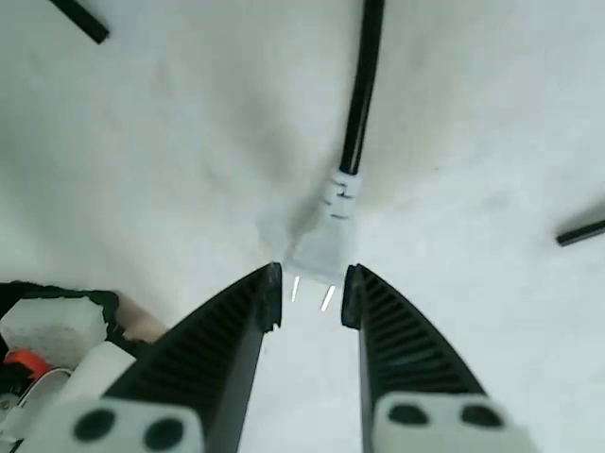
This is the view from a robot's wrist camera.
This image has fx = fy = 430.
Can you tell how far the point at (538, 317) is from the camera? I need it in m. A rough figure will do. It's roughly 0.14m from the lens.
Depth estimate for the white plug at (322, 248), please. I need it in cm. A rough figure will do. Its depth is about 14cm.
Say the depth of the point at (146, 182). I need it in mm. I'd say 149mm.
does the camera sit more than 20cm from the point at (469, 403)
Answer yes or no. No.
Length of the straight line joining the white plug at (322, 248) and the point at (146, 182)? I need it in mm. They're about 66mm apart.
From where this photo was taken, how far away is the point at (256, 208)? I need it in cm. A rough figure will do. Its depth is about 14cm.
